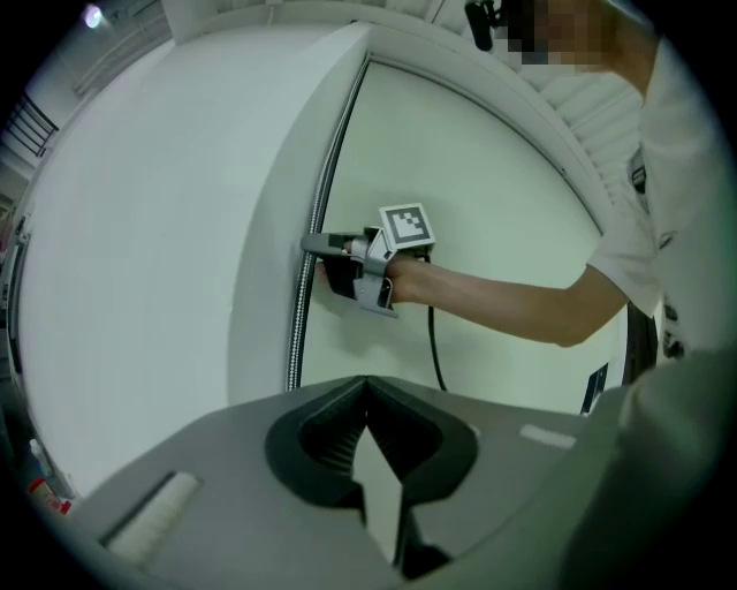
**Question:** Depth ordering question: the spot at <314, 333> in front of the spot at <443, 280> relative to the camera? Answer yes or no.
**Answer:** No.

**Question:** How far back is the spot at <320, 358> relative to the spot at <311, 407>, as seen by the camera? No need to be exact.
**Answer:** Around 9 inches.

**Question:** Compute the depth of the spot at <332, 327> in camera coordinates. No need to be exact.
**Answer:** Around 12 inches.

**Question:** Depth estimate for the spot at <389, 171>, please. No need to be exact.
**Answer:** Around 15 inches.

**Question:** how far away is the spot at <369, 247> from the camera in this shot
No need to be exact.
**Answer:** Around 9 inches.

